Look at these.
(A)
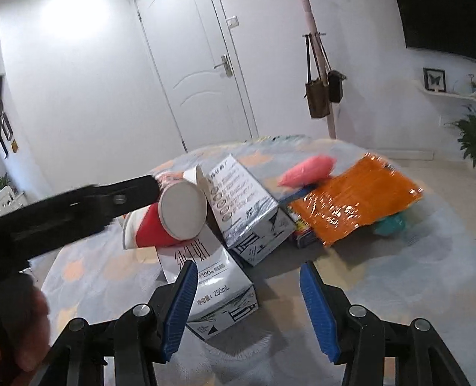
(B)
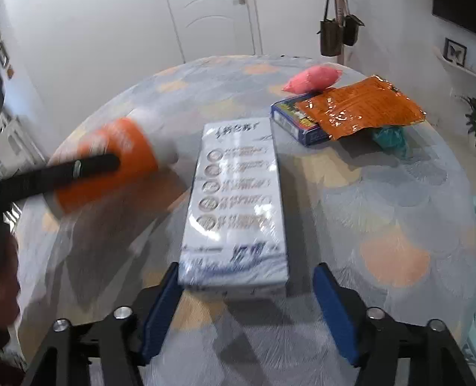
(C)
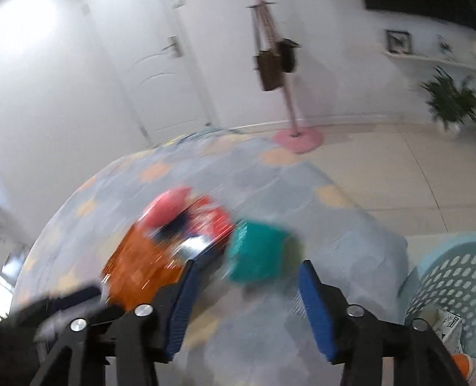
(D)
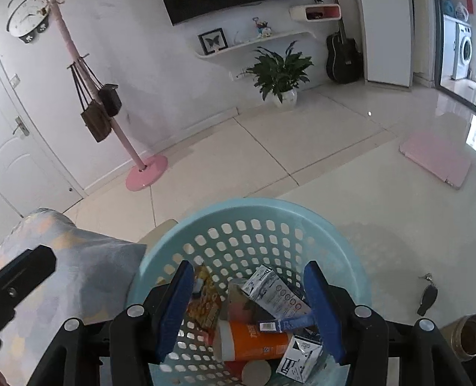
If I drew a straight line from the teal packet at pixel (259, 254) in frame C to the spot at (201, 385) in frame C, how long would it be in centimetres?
10.8 centimetres
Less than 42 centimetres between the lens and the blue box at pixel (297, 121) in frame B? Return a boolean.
true
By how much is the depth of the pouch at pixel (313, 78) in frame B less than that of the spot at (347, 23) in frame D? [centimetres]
131.5 centimetres
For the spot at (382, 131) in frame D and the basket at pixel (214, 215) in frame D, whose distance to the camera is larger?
the spot at (382, 131) in frame D
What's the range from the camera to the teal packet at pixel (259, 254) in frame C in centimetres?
16.1 centimetres
